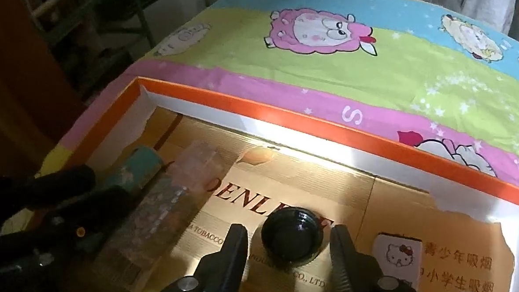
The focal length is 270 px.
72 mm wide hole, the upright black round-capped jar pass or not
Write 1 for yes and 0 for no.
1
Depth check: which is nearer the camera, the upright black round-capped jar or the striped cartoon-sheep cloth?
the upright black round-capped jar
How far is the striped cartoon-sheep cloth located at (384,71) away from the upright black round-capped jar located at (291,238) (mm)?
166 mm
